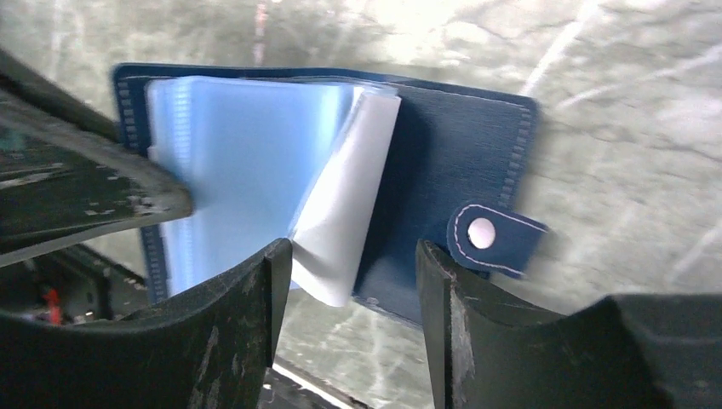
the spot at <28, 299> observed depth = 30.7 cm
the spot at <642, 130> observed depth = 12.1 cm
the spot at <215, 160> observed depth = 12.8 cm
the spot at <49, 19> observed depth = 25.5 cm
